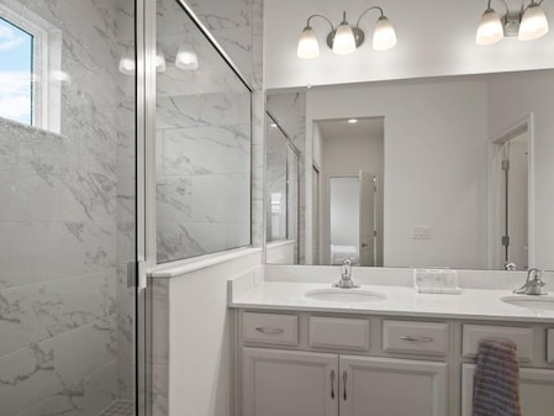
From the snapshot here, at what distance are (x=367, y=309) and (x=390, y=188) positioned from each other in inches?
32.9

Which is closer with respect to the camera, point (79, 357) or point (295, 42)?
point (79, 357)

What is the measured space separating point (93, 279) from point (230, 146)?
1056 millimetres

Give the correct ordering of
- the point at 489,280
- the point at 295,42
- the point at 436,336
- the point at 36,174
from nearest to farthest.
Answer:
1. the point at 36,174
2. the point at 436,336
3. the point at 489,280
4. the point at 295,42

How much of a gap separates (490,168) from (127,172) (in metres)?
1.80

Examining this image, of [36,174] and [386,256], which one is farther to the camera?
[386,256]

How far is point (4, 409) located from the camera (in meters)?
0.97

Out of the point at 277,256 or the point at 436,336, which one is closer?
the point at 436,336

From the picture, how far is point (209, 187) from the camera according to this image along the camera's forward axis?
68.8 inches

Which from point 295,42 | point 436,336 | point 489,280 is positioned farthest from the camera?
point 295,42

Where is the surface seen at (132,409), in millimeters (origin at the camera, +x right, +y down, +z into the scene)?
(-452, 633, 1137)

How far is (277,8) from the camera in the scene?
2306 mm

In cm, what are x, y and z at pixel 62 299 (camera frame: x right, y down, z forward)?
(-65, 28, 112)

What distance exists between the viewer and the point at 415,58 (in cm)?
210

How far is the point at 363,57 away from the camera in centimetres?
216

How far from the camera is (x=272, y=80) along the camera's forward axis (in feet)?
7.49

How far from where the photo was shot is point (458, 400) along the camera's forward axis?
1.41 metres

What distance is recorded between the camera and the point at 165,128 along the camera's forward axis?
1.38 metres

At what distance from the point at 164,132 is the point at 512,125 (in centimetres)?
176

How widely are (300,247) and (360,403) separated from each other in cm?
94

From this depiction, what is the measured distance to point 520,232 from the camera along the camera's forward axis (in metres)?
1.90

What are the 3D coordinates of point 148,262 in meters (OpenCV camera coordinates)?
(-0.42, 0.18, 1.21)

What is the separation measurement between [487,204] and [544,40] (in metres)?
0.90
